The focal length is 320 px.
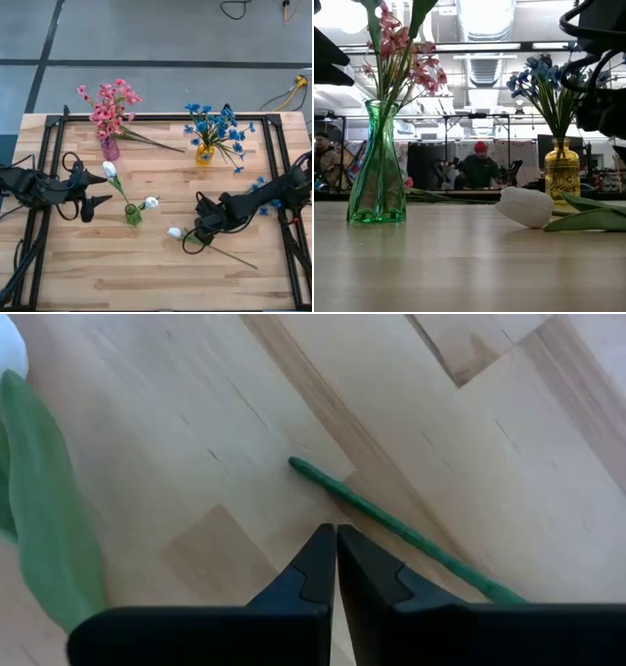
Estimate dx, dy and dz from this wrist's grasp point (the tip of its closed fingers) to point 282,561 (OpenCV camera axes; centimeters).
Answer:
(-2.1, 0.7, 0.1)

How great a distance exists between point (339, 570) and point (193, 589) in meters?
0.05

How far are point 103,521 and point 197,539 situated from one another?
33 millimetres

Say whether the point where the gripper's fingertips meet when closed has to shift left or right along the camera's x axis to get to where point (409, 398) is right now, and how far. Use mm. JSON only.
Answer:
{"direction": "right", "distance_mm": 22}

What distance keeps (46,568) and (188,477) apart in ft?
0.16

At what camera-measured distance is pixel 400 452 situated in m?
0.11

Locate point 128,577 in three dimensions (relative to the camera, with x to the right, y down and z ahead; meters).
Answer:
(-0.064, 0.032, 0.110)

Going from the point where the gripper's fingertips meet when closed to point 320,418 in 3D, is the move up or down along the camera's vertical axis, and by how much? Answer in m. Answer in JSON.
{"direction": "up", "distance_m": 0.041}

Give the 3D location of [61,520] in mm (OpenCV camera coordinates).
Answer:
(-73, 10, 92)

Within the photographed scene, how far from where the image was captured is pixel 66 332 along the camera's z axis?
0.341 feet

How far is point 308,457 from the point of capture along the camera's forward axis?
10.8 cm

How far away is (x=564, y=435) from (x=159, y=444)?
0.454 ft

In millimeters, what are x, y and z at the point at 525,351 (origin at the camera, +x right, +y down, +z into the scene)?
(72, -45, 106)

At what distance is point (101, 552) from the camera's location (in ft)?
0.36

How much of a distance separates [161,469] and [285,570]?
2.47 inches

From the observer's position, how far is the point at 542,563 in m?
0.11

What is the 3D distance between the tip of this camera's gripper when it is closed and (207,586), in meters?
0.05

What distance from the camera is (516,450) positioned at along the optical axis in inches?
4.26

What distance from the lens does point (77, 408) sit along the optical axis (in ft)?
0.35

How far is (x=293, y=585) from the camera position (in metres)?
0.07

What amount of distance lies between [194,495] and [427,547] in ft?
0.27

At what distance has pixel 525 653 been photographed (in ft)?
0.12
